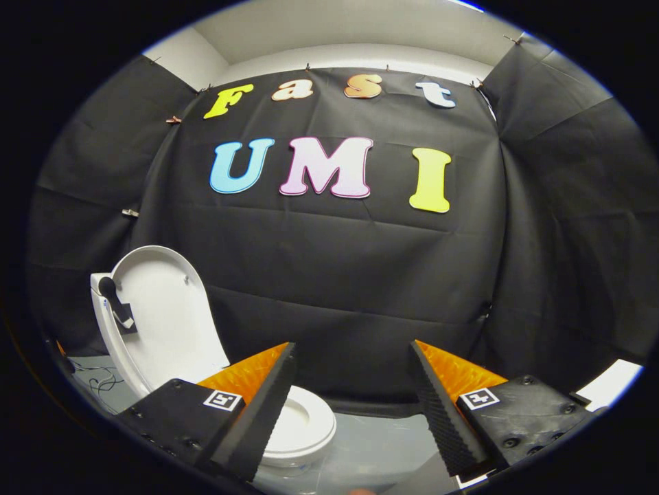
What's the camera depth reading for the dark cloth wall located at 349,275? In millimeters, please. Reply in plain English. Close to 774 millimeters.
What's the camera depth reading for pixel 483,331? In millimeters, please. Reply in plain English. Close to 664 millimeters.
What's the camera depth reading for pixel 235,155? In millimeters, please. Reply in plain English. Close to 968 millimeters.
